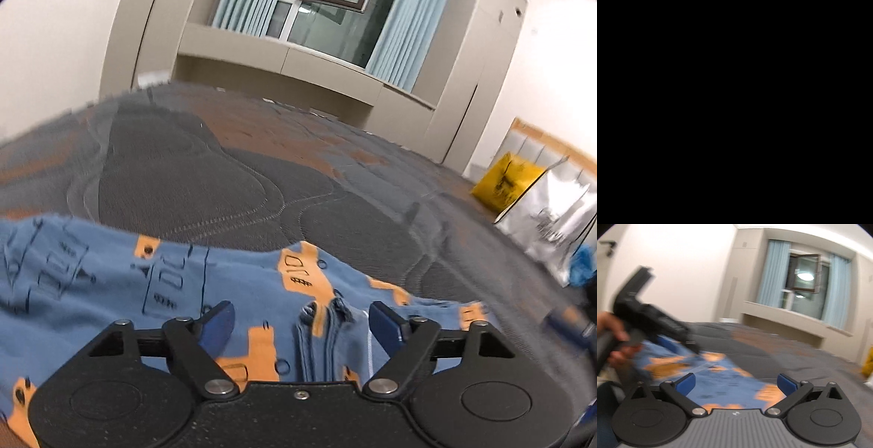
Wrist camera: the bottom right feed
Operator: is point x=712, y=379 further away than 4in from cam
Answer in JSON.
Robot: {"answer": true}
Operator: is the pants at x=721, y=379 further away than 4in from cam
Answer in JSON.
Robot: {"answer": true}
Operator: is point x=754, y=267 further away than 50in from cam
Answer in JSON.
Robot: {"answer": true}
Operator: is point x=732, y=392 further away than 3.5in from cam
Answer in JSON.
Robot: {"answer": true}
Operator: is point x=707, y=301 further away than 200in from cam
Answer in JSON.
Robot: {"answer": false}
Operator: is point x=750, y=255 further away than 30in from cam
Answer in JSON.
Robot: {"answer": true}
